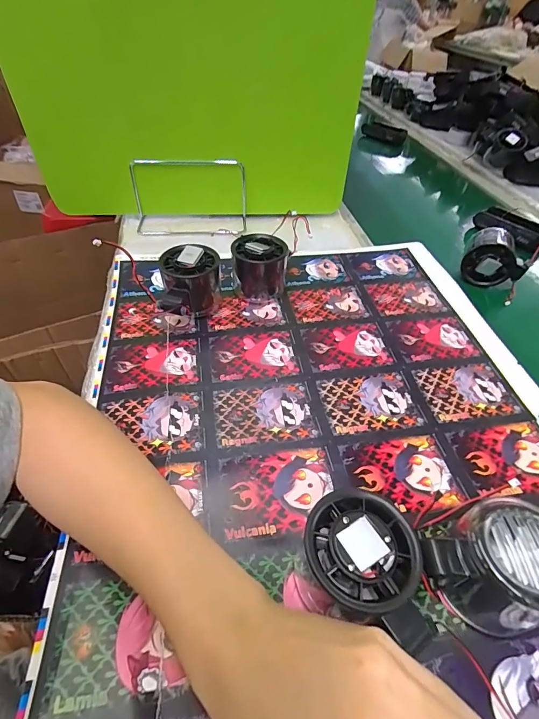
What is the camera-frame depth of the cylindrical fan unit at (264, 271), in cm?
39.3
